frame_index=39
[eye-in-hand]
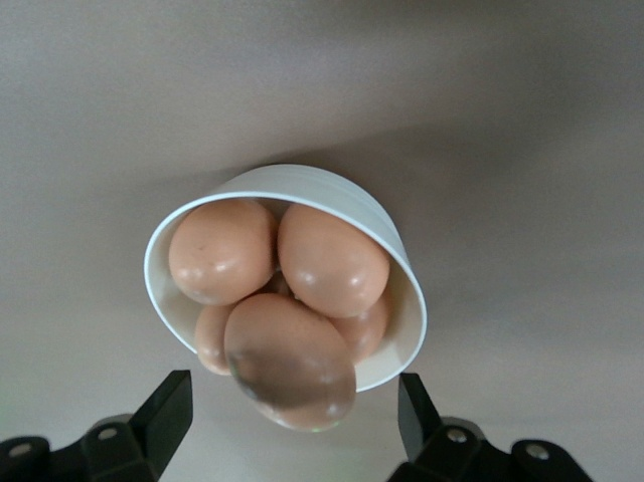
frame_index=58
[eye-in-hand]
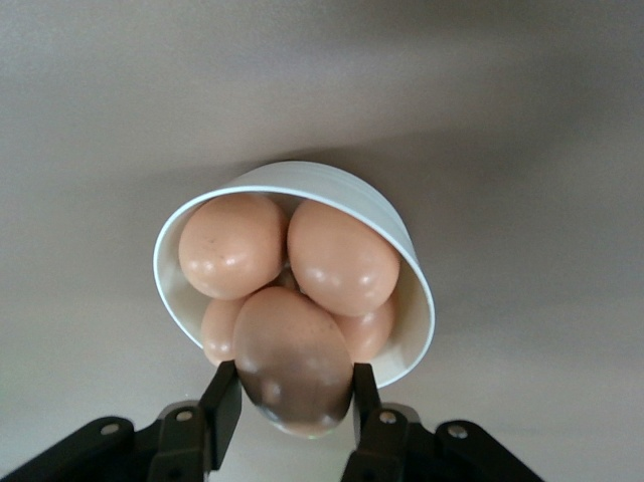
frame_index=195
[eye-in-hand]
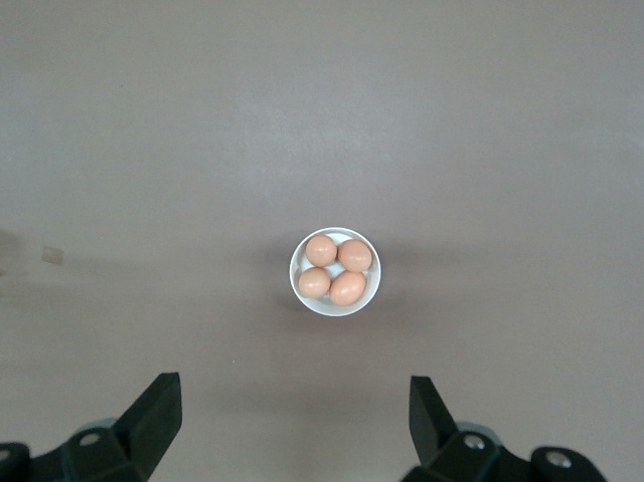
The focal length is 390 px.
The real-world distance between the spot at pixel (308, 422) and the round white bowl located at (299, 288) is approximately 23.3 centimetres.
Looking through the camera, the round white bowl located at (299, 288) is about 51.6 centimetres away.
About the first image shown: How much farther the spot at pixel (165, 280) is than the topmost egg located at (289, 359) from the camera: 3.2 centimetres.
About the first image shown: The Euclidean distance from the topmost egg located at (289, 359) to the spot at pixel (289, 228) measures 5.0 centimetres.
